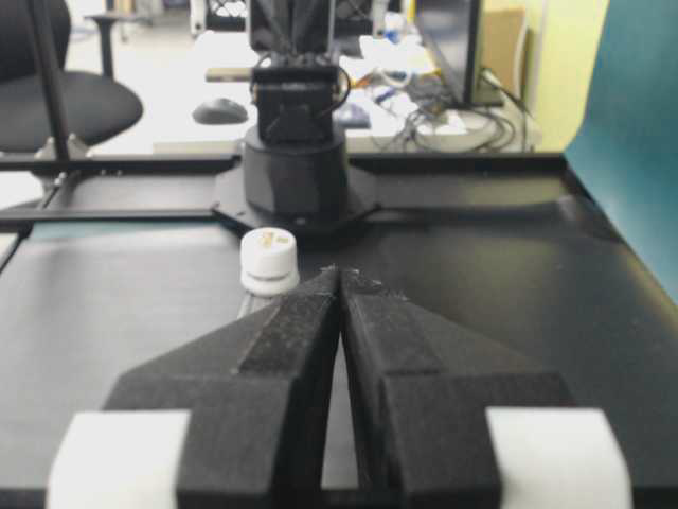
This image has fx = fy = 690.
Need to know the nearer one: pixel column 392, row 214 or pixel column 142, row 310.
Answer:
Pixel column 142, row 310.
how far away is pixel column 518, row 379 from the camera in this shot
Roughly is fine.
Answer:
9 cm, roughly.
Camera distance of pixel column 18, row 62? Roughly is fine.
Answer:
Around 182 cm.
